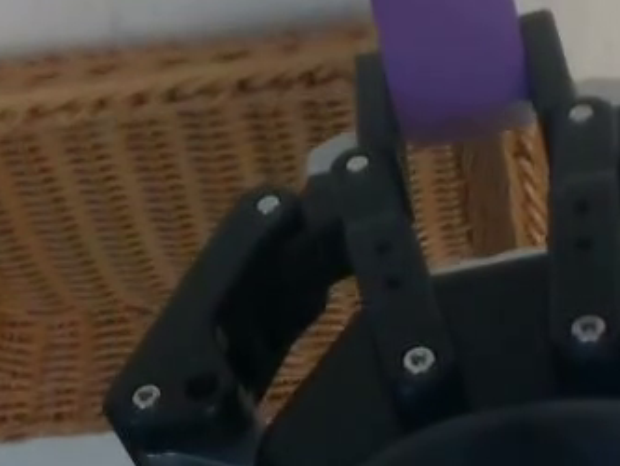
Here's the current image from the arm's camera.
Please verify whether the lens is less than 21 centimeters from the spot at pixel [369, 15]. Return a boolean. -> False
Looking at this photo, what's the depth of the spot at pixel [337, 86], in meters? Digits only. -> 0.37
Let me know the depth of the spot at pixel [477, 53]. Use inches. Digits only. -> 8
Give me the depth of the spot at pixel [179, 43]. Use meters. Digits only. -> 0.44
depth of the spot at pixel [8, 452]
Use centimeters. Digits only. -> 62
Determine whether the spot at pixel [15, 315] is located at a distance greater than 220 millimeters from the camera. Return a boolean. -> True
